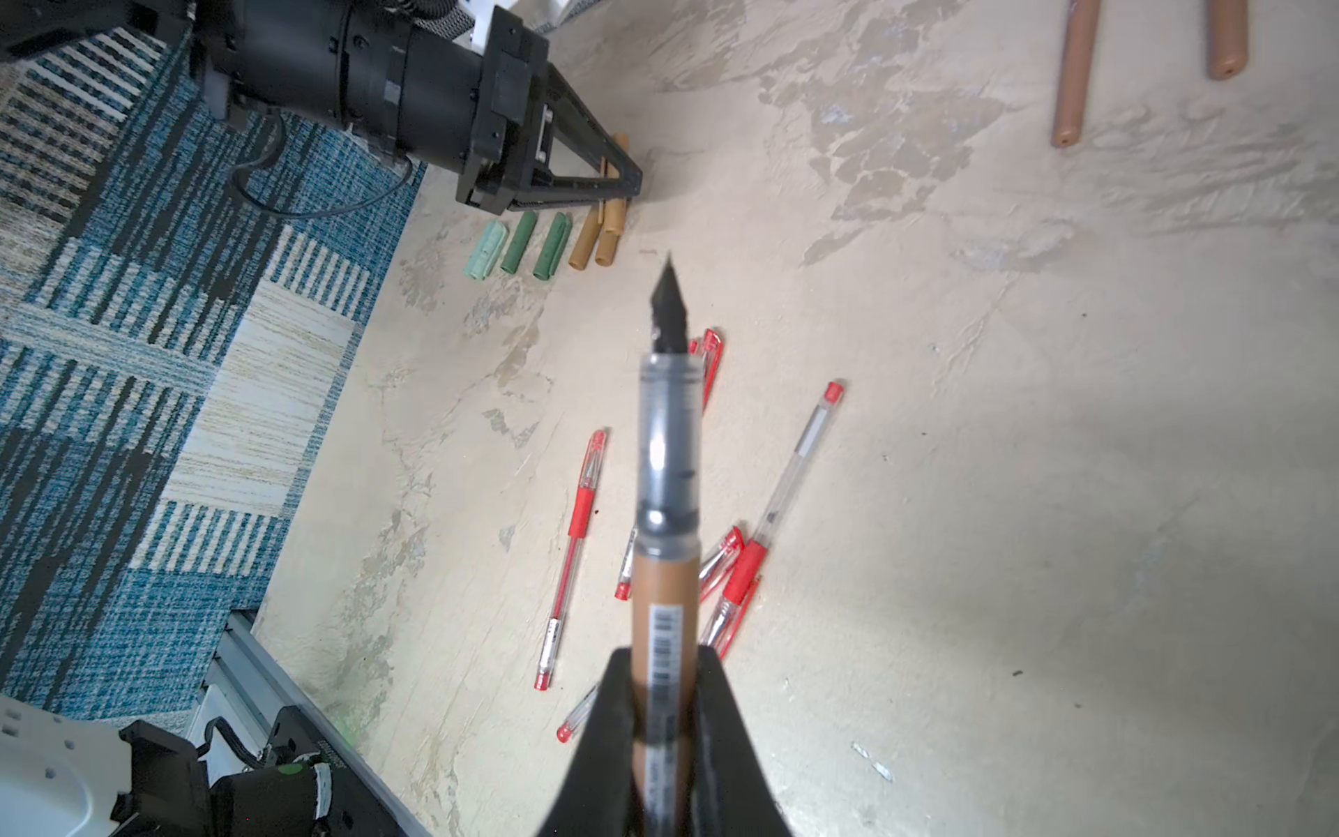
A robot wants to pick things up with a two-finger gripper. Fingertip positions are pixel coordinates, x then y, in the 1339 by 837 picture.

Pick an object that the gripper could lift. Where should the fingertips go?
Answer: [[558, 527], [607, 535]]

